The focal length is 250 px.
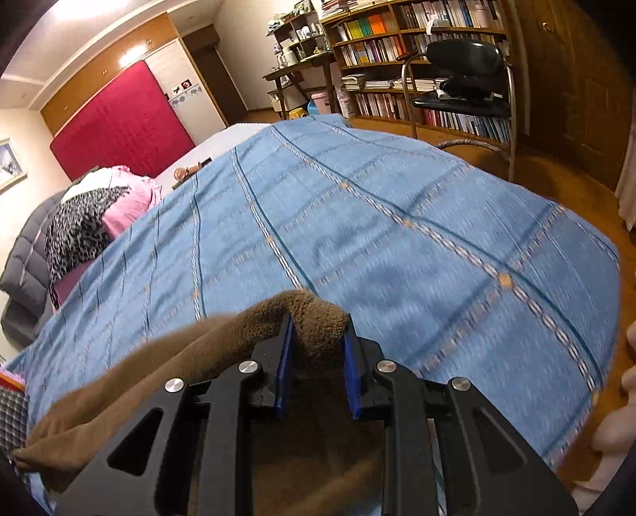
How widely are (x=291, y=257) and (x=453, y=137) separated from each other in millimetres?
1782

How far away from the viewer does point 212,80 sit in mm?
4135

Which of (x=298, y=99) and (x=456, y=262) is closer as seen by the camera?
(x=456, y=262)

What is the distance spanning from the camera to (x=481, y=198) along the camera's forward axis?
0.204m

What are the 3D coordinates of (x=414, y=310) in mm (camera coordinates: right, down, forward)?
(77, 39, 178)

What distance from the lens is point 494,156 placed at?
1163mm

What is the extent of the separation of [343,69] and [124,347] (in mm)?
2613

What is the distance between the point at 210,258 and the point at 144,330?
17.1cm

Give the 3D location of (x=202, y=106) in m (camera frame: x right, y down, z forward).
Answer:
(-1.748, -2.380, 2.932)

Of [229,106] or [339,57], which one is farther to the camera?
[229,106]

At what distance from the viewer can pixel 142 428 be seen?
4.2 centimetres

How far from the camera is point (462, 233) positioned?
0.194 metres

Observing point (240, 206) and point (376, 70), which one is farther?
point (376, 70)

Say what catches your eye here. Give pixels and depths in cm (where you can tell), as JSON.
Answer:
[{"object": "black chair", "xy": [465, 79], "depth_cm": 71.9}, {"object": "bedspread", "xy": [378, 222], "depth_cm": 27.1}, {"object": "pants", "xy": [313, 322]}]

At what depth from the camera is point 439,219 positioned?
0.724 feet

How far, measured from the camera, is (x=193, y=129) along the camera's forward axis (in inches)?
116.00

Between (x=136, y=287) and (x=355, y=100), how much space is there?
252.8 cm

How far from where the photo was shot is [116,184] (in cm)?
126.2
